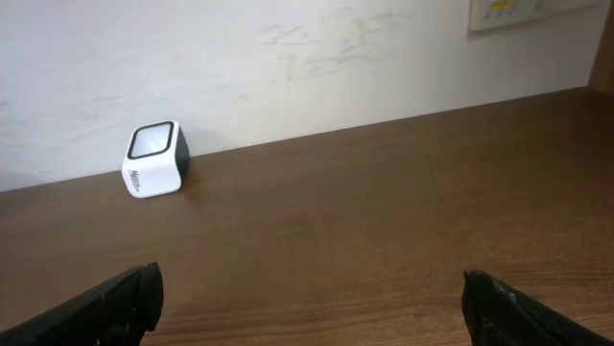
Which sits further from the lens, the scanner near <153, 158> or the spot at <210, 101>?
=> The spot at <210, 101>.
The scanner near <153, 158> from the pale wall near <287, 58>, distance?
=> About 284 mm.
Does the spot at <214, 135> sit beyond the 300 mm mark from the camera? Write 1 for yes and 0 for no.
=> 1
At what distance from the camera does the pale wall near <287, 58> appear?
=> About 555 mm.
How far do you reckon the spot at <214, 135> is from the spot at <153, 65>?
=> About 163 mm.
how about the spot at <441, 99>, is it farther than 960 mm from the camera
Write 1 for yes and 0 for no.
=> 0
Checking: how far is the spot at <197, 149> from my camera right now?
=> About 637 mm.
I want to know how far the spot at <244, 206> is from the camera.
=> About 447 mm.
